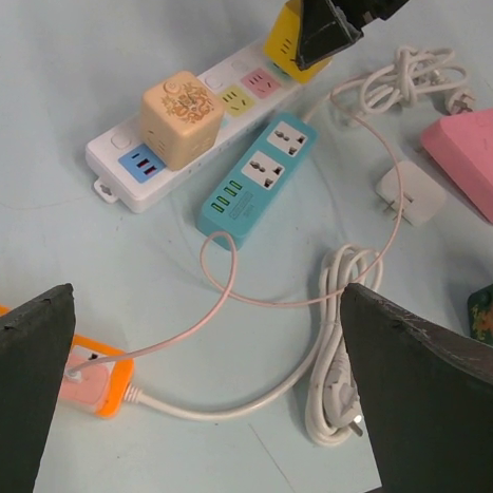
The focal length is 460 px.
Operator: In the photo, do the fingertips sit to the right or to the left of the white power strip @ (256, 89)?
Robot: left
Operator: Against the yellow cube adapter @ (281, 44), is the teal power strip @ (246, 191) down or up in the picture?
Robot: down
Operator: Does 21 cm of forward motion undershoot the yellow cube adapter, in terms of where the gripper's fingertips end up?
Robot: Yes
Operator: Up or down in the image: which way must the teal power strip @ (246, 191) move to reach the white power strip @ (256, 89)?
Robot: up
Operator: Judging by the picture, is the teal power strip @ (246, 191) right of the gripper or left of it?
Robot: right
